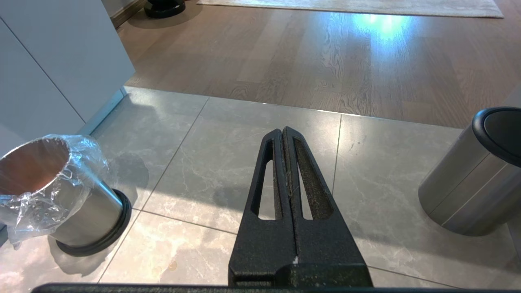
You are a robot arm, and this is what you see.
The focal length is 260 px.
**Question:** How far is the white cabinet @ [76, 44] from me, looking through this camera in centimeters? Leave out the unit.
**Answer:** 87.8

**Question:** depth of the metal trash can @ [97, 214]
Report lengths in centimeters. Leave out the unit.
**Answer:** 72.0

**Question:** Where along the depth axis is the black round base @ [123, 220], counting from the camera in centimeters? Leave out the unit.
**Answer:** 80.3

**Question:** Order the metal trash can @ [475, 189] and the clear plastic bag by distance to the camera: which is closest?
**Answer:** metal trash can

